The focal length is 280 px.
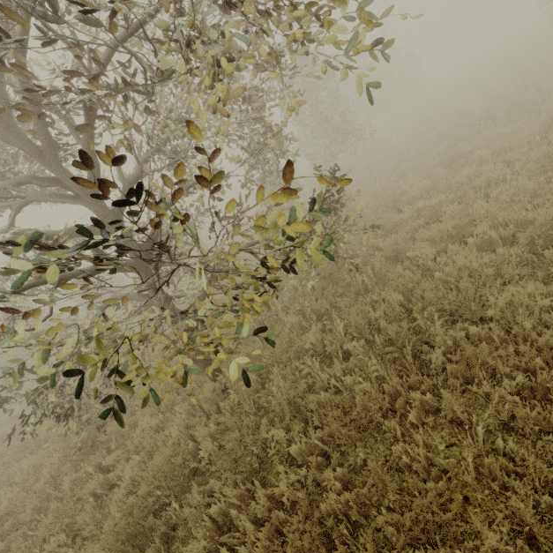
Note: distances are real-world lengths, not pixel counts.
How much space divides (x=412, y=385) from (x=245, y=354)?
3184 millimetres

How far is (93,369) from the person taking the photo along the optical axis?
162 cm

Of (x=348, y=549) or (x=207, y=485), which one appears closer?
(x=348, y=549)

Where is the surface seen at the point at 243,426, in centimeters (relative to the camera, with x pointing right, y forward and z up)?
(-52, 451, -239)

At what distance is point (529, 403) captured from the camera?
10.2ft

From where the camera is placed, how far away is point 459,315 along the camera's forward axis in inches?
178

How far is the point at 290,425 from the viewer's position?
3901mm

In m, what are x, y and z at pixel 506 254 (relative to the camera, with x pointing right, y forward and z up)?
(3.98, 4.86, 0.38)

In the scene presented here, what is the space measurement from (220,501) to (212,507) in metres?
0.12

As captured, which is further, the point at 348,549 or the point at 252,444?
the point at 252,444

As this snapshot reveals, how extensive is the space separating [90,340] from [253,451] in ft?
9.28

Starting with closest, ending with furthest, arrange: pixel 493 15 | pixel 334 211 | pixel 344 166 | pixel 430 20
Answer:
pixel 334 211, pixel 344 166, pixel 493 15, pixel 430 20

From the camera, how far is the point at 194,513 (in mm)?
3737

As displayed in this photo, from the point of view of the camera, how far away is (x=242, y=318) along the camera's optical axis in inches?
77.9

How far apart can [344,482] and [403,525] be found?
0.73 meters

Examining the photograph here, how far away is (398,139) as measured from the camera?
14815 millimetres

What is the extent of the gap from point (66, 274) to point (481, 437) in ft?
16.6

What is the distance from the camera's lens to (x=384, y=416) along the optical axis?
380cm

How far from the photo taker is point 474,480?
2819 mm

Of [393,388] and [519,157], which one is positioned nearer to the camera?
[393,388]

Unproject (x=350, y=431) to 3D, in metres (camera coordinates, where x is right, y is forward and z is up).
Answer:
(0.95, 3.63, -2.00)

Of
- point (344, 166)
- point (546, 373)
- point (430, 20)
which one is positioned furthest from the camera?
point (430, 20)

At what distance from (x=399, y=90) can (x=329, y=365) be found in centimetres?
2581
